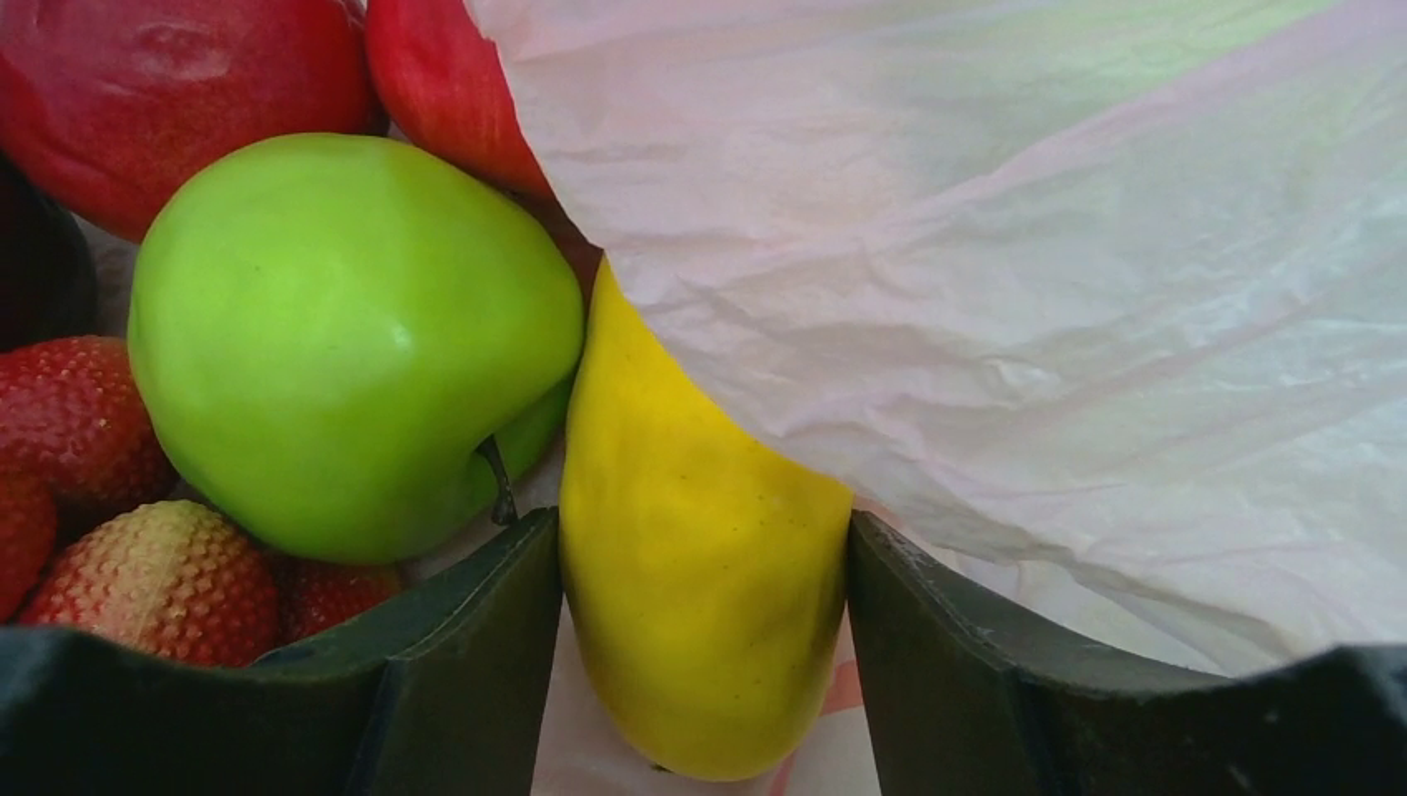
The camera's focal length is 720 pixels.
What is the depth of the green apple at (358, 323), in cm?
11.9
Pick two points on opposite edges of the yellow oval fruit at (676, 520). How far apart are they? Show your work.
True size ≈ 5.0 cm
Endpoints: (559, 512), (846, 532)
Size in the image = √((846 - 559)² + (532 - 512)²) = 288 px
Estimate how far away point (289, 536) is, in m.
0.119
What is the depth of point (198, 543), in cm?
11.4
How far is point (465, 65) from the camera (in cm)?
12.6
